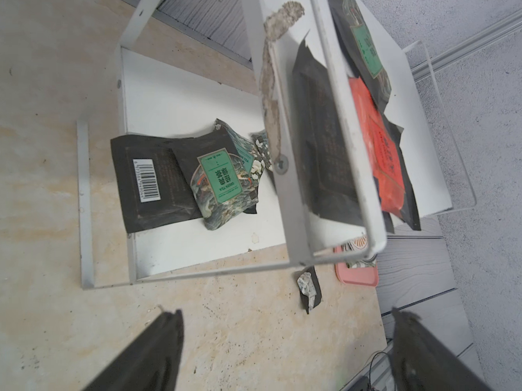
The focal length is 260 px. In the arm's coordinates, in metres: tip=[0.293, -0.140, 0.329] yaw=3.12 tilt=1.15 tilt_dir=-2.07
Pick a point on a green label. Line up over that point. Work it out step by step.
Green label: pixel (217, 165)
Going straight down, the gripper lands at: (71, 317)
Gap right in the image ≈ 0.052 m
Gap up in the image ≈ 0.130 m
Image right, in the arm's axes = (cos(yaw), sin(yaw)) = (cos(3.12), sin(3.12)) = (-1.000, 0.022)
Image up, in the arm's axes = (-sin(yaw), cos(yaw)) = (-0.022, -1.000)
Move = gap right × image right + gap up × image up = 0.052 × (-1.000, 0.022) + 0.130 × (-0.022, -1.000) = (-0.055, -0.129) m
New position = tip + move = (0.293, -0.140) + (-0.055, -0.129) = (0.238, -0.269) m
Distance to move = √((-0.055)² + (-0.129)²) = 0.140 m
Already lined up (within 0.02 m)? 0.140 ≥ 0.02, so no
